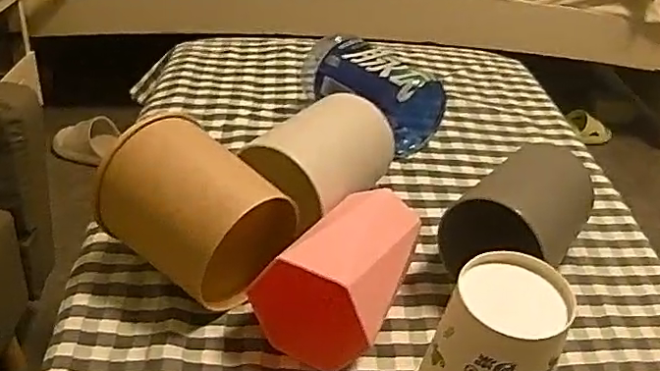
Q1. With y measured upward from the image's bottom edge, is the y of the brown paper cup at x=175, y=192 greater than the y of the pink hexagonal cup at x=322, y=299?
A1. Yes.

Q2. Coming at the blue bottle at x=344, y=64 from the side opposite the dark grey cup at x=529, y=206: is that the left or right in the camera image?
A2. Left.

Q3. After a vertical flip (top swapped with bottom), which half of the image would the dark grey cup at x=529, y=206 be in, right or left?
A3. Right.

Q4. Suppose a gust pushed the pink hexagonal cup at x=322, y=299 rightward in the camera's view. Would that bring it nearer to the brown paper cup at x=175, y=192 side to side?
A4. No.

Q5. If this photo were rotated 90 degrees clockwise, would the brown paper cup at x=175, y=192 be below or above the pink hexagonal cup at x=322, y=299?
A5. Above.

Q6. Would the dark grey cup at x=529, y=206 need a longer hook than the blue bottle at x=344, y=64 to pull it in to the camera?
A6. No.

